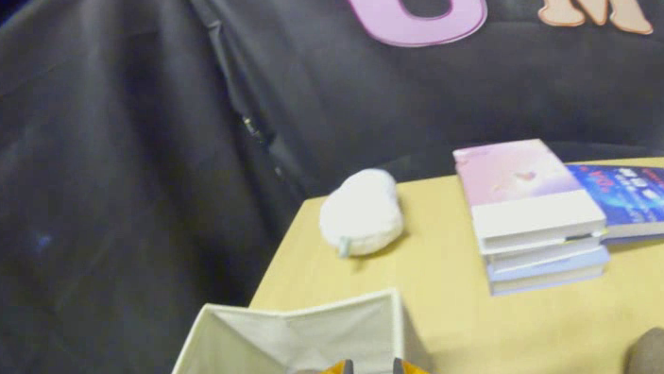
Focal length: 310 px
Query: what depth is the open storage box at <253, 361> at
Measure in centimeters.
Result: 28.6 centimeters
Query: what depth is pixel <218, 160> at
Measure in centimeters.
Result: 66.9 centimeters
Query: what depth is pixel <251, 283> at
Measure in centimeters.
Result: 67.8 centimeters
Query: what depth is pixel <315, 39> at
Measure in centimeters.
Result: 66.5 centimeters
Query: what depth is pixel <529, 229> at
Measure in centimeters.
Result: 29.3 centimeters
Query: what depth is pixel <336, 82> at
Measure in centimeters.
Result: 71.8 centimeters
